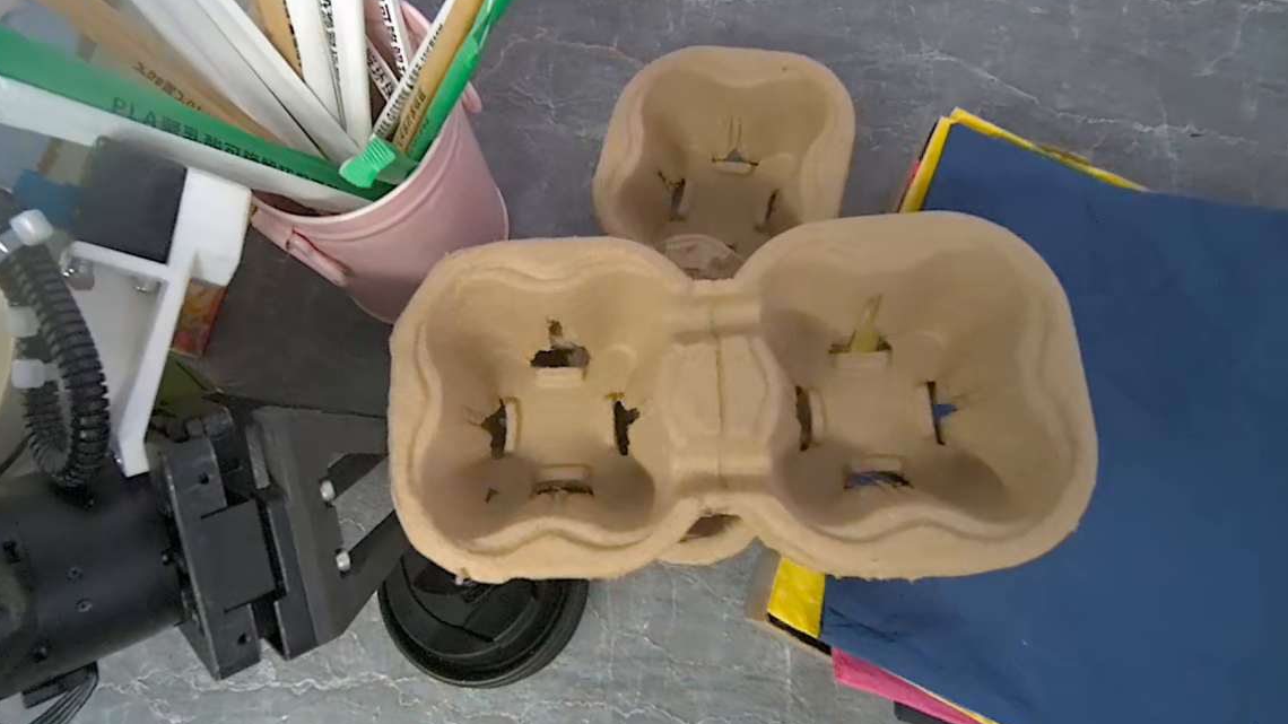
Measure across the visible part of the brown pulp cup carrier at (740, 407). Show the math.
Physical span ~ 21.4 cm
Edges: (390, 433), (1085, 383)
Span in pixels = sqrt((1085 - 390)**2 + (433 - 383)**2) = 697 px
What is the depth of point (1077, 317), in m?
0.285
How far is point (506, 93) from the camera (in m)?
0.411
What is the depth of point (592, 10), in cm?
41.6
